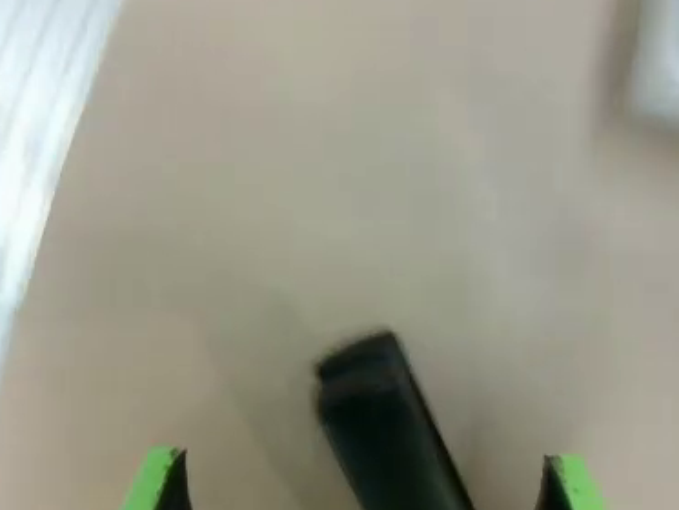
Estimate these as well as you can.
The camera is separated from the spot at 663,263 by 23.5cm.
Relative to the camera, the spot at 476,88 sits at a depth of 24.5cm.
The spot at 390,254 lies at roughly 24.5cm from the camera.
The spot at 303,430 has a depth from the camera of 24.4cm.
Straight-line distance, the spot at 663,263 to the spot at 599,183: 4.0cm.
